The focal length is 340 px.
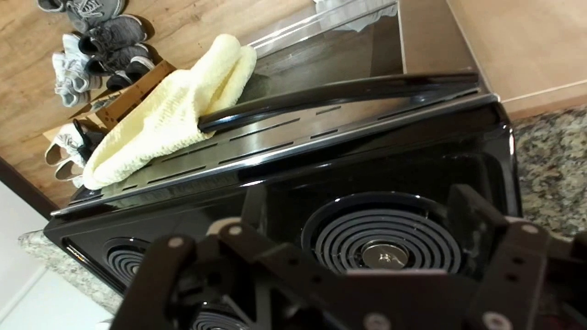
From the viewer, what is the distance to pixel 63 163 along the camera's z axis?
116.0 centimetres

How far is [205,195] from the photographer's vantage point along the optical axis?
491 mm

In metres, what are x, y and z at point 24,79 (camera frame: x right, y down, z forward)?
(-1.344, -0.429, 1.675)

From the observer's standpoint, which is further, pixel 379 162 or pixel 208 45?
pixel 208 45

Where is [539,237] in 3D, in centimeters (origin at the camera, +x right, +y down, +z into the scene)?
(8.1, 2.4, 11.2)

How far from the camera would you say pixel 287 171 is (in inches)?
16.52

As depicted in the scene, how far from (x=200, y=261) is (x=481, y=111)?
0.340 metres

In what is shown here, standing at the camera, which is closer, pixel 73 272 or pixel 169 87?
pixel 169 87

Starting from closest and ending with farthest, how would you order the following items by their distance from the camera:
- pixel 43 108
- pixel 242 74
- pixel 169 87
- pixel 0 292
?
1. pixel 242 74
2. pixel 169 87
3. pixel 43 108
4. pixel 0 292

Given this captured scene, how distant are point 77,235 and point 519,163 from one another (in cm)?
71.8

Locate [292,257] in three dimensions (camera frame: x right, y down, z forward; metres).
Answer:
(-0.001, 0.026, 0.094)

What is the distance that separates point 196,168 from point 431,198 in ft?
1.122

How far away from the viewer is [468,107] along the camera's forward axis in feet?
1.160

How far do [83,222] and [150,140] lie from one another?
8.58 inches

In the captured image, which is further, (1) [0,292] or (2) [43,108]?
(1) [0,292]

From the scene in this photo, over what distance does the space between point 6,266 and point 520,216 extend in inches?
104.01

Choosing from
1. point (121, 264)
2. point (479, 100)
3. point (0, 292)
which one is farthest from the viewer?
point (0, 292)

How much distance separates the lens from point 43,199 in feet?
7.595

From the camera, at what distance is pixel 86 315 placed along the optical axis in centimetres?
172.3

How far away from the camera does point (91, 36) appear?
1.325 meters

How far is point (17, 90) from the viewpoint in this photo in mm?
1732

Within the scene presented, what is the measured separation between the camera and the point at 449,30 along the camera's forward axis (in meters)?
0.509

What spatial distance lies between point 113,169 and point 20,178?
2.211 m
